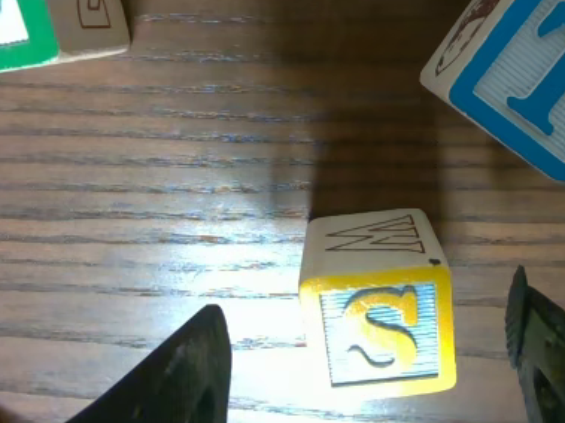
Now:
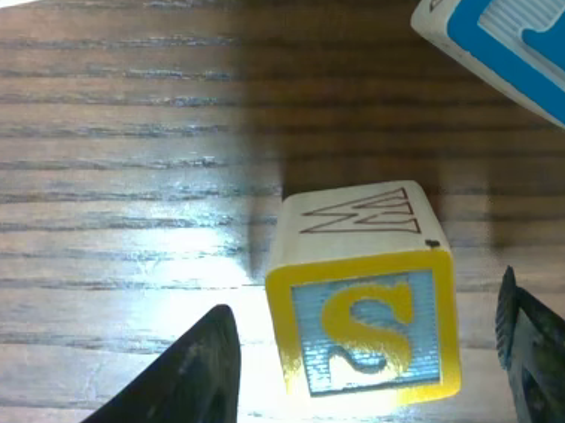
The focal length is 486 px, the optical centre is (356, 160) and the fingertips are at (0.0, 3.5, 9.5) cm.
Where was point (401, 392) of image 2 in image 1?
[406, 384]
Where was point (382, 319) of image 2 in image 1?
[392, 323]
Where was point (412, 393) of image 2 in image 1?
[415, 386]
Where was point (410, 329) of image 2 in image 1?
[415, 332]
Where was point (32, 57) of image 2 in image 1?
[106, 99]
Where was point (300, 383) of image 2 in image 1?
[324, 375]
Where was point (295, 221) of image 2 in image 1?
[321, 240]
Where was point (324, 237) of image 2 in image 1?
[345, 254]
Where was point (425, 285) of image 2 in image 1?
[428, 296]
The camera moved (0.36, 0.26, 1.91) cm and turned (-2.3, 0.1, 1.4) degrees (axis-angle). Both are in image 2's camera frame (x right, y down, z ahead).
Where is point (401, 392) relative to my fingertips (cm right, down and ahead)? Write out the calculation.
Same point in image 1: (406, 384)
Lens distortion: small
Without the rotation = (406, 384) rotated by (2.3, -0.1, -1.4) degrees = (409, 359)
Disparity in y = 359 − 392 = -33 px
Pixels from centre = 359 − 160 = 199 px
Depth = (focal length × move down − pixels from centre × move ahead) ÷ disparity = (486 × 0.26 − 199 × 1.91) ÷ (-33) = (126.36 − 380.09) ÷ (-33) = -253.73 ÷ (-33) = 7.7 cm
Right of the camera = (x − centre x) × depth ÷ focal length = (401 − 356) × 7.7 ÷ 486 = 0.7 cm
Down from the camera = (y − centre y) × depth ÷ focal length = (392 − 160) × 7.7 ÷ 486 = 3.7 cm
From the fingertips = (right, down, depth) − fingertips = (0.7, 3.7, 7.7) − (0.0, 3.5, 9.5) = (0.7, 0.2, -1.8) cm
Between the fingers? yes
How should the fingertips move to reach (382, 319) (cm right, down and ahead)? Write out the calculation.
Same point in image 1: (392, 323)
Lens distortion: small
Without the rotation = (392, 323) rotated by (2.3, -0.1, -1.4) degrees = (394, 301)
Disparity in y = 301 − 319 = -18 px
Pixels from centre = 301 − 160 = 141 px
Depth = (focal length × move down − pixels from centre × move ahead) ÷ disparity = (486 × 0.26 − 141 × 1.91) ÷ (-18) = (126.36 − 269.31) ÷ (-18) = -142.95 ÷ (-18) = 7.9 cm
Right of the camera = (x − centre x) × depth ÷ focal length = (382 − 356) × 7.9 ÷ 486 = 0.4 cm
Down from the camera = (y − centre y) × depth ÷ focal length = (319 − 160) × 7.9 ÷ 486 = 2.6 cm
From the fingertips = (right, down, depth) − fingertips = (0.4, 2.6, 7.9) − (0.0, 3.5, 9.5) = (0.4, -0.9, -1.6) cm
Between the fingers? maybe
